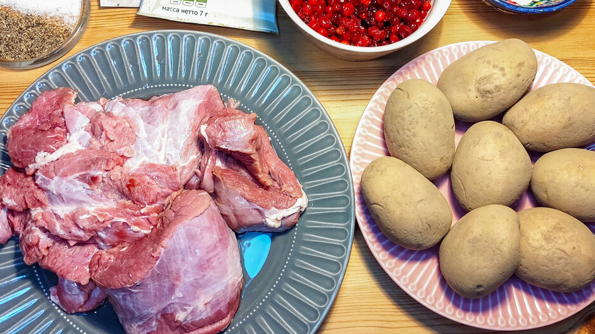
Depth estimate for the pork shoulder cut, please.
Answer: approximately 385 millimeters
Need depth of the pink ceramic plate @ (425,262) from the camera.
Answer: approximately 411 millimeters
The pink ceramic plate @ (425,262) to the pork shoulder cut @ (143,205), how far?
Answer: approximately 193 millimeters
